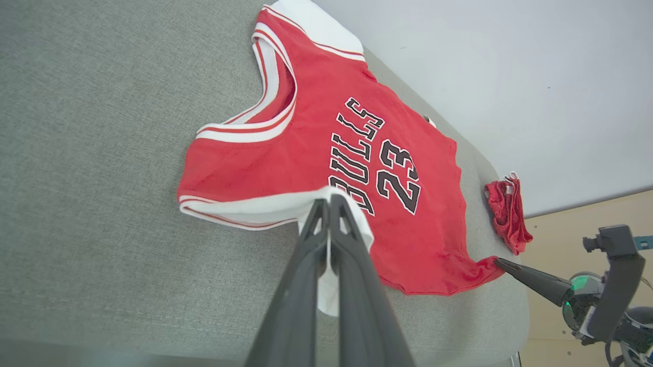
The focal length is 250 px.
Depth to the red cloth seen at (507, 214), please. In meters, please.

0.491

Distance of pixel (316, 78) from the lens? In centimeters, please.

29.0

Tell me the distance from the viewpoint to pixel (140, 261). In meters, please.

0.164

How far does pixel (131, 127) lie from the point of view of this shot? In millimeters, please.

174

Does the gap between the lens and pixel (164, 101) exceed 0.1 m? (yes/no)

Yes.

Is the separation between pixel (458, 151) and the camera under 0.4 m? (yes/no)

No.

